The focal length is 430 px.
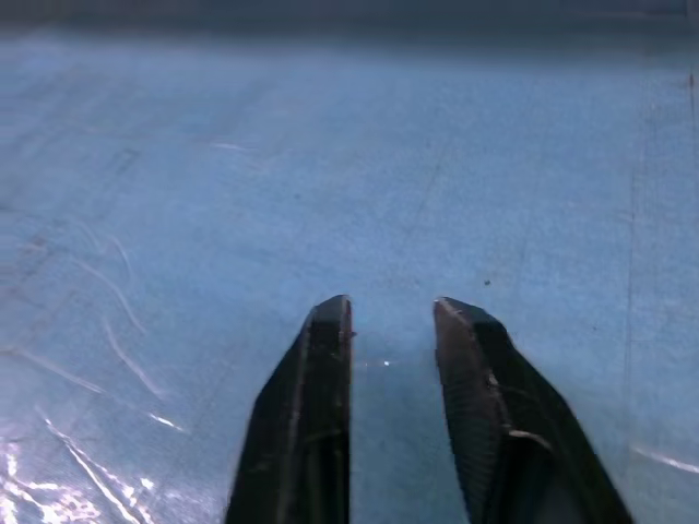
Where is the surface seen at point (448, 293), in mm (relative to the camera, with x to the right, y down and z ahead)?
(35, 10, 146)

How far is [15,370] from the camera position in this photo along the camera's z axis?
0.15m

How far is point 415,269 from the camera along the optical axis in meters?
0.15

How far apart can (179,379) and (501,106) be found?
7.23 inches

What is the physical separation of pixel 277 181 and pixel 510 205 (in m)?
0.10

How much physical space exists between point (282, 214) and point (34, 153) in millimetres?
170

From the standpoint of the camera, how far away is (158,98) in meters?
0.26

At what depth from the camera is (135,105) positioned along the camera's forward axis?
10.36 inches

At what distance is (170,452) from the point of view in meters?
0.13

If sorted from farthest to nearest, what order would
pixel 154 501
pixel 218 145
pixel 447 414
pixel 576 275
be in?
pixel 218 145, pixel 576 275, pixel 154 501, pixel 447 414

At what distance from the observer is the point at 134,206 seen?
202 mm

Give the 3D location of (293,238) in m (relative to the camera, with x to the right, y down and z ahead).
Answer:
(-0.020, -0.010, 0.173)

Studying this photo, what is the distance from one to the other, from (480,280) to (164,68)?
0.26 meters

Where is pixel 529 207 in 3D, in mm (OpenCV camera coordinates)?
(70, -21, 164)

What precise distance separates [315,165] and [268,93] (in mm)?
77

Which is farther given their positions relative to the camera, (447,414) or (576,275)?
(576,275)

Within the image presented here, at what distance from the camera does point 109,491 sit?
0.12 m

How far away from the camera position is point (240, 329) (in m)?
0.15

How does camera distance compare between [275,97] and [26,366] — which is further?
[275,97]

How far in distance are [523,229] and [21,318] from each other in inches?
7.73

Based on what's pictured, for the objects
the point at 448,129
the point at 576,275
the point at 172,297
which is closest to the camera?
the point at 576,275

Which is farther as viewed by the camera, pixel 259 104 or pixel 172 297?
pixel 259 104

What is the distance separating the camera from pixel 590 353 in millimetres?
126
